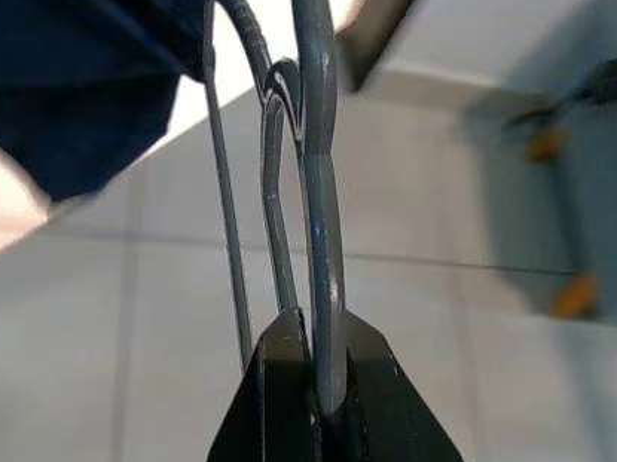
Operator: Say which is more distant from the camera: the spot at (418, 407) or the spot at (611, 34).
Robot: spot at (611, 34)
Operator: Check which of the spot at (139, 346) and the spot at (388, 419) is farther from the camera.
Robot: spot at (139, 346)
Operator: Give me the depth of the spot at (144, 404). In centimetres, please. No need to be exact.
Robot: 79
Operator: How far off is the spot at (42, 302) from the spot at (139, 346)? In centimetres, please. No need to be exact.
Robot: 15
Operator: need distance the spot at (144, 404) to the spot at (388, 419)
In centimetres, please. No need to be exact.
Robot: 79
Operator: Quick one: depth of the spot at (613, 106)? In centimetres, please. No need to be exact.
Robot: 89
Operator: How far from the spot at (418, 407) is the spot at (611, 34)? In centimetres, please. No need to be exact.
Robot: 98
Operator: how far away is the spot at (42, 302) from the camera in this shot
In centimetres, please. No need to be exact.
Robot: 81
